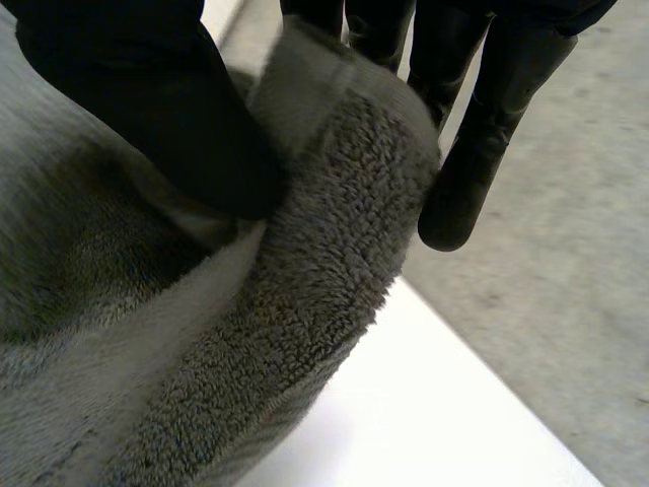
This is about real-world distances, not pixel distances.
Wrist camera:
Prompt: Can you measure the point at column 614, row 86 to the point at column 617, row 137?
Response: 0.064 meters

Prompt: Can you measure the point at column 205, row 14 to the point at column 579, row 449?
Response: 0.981 meters

Prompt: Can you measure the point at column 570, row 92 to the point at column 593, row 74?
Response: 0.031 meters

Prompt: Where along the depth axis is the point at column 570, row 92, counting from the camera?
Response: 0.519 meters

Prompt: Can you tell me which is farther away, the point at column 617, row 137 or the point at column 205, row 14?
Response: the point at column 205, row 14

Prompt: Camera-to-point at column 593, row 74 range?
Response: 0.505 meters

Prompt: Is the point at column 614, row 86 less than 0.3 meters away from where the picture was taken?
Response: no

Prompt: Distance of the point at column 579, row 449 from camera < 0.3 meters?
Response: no

